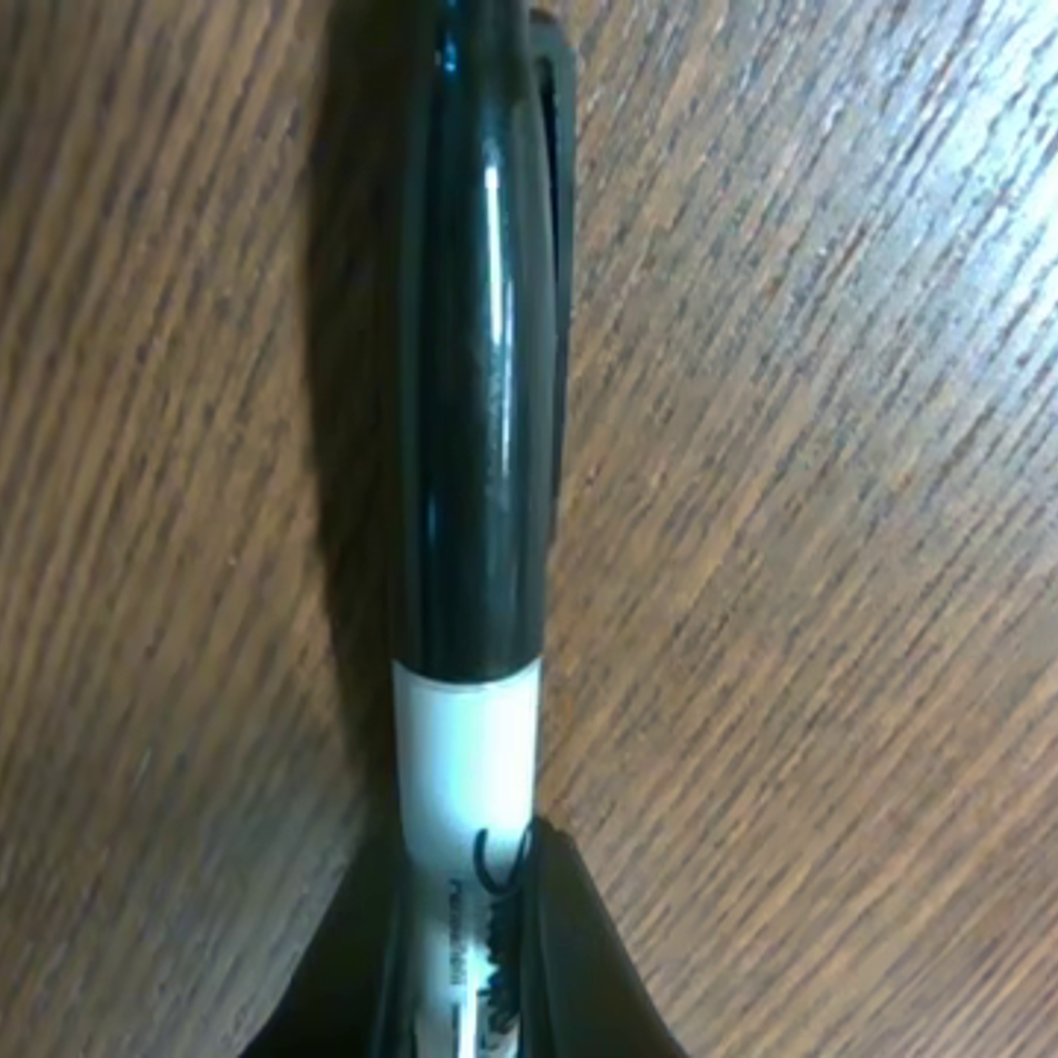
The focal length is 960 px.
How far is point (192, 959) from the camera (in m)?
0.102
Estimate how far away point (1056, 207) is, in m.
0.073
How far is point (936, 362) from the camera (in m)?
0.078
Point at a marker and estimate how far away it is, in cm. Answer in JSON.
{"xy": [489, 145], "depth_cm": 6.5}
